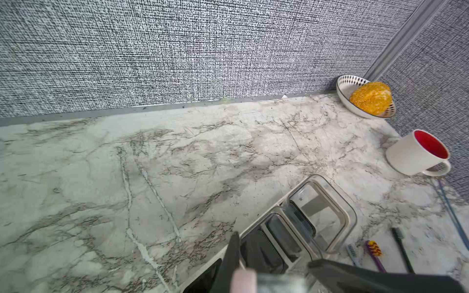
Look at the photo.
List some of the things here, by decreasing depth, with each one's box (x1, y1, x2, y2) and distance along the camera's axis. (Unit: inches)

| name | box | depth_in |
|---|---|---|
| patterned white bowl | [336, 75, 396, 119] | 22.9 |
| orange bread | [349, 82, 392, 115] | 18.7 |
| white mug | [386, 129, 451, 176] | 14.6 |
| toothbrush | [391, 228, 415, 273] | 12.5 |
| toothbrush | [365, 241, 386, 272] | 11.3 |

